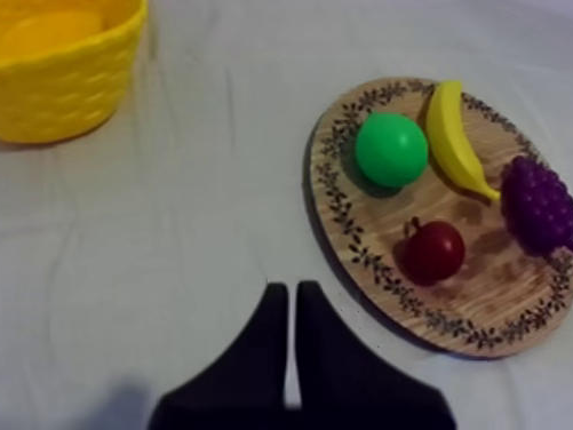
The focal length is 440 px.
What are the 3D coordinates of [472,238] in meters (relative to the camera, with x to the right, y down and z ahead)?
(0.181, 0.022, 0.402)

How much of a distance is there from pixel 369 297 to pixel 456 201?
15.0 centimetres

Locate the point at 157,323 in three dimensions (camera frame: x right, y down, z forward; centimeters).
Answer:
(-9.6, 8.1, 31.4)

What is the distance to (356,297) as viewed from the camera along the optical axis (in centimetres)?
35.9

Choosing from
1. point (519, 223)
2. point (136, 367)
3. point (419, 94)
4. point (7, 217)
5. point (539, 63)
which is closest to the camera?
point (136, 367)

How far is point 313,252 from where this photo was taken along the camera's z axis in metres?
0.371

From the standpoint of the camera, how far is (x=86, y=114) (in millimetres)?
359

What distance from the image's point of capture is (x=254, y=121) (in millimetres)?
434

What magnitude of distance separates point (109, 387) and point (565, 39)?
3.191ft

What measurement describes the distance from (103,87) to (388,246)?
28.3 centimetres

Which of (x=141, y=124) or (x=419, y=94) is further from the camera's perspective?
(x=419, y=94)

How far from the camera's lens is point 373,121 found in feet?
1.302

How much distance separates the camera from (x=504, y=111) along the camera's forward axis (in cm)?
53.1

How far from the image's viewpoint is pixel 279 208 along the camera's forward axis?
387 mm

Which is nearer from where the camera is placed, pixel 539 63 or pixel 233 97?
pixel 233 97

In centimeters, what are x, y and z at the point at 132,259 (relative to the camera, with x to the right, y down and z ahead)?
(-12.3, 3.5, 33.7)

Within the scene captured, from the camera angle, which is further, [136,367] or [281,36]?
[281,36]

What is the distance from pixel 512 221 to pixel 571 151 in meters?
0.225

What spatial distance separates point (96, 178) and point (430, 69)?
43.2cm

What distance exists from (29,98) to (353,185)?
0.294m

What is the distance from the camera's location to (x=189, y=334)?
0.315 metres

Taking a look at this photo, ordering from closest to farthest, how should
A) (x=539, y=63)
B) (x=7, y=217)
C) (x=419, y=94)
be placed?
(x=7, y=217) → (x=419, y=94) → (x=539, y=63)

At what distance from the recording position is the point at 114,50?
1.026ft
